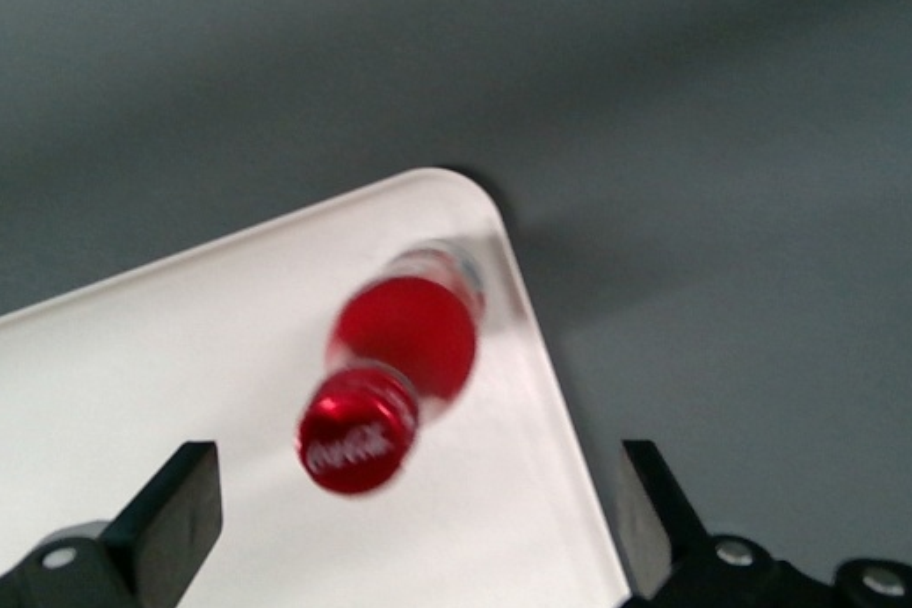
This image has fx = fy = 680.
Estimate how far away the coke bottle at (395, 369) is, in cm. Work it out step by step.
Physical size ~ 4.5 cm
Edges: (334, 321), (443, 408)
Apparent size = sqrt((443 - 334)**2 + (408 - 321)**2) = 139 px
Distance from the camera = focal length * physical size / apparent size = 680 * 4.5 / 139 = 22.0 cm
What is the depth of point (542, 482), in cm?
33.4
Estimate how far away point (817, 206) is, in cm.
31.8
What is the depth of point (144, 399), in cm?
34.0
